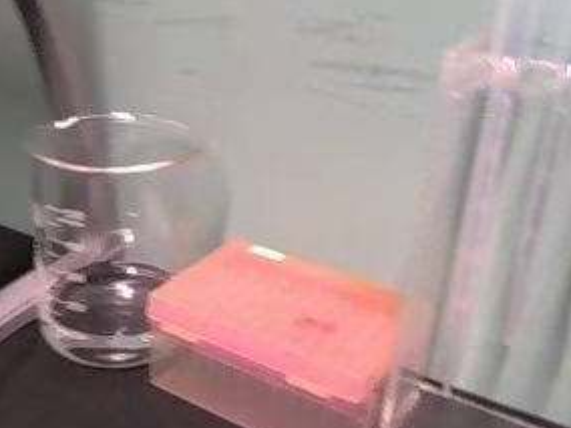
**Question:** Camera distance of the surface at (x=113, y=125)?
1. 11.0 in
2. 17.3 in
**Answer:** 2

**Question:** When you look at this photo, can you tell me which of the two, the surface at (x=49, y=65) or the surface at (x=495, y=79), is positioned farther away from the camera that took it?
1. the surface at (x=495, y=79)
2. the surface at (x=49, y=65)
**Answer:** 2

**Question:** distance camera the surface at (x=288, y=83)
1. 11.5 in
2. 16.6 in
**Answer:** 2

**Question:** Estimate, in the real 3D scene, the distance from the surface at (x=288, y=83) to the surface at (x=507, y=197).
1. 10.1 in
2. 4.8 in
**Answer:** 2

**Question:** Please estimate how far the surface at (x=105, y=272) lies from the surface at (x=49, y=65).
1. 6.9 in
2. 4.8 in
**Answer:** 2

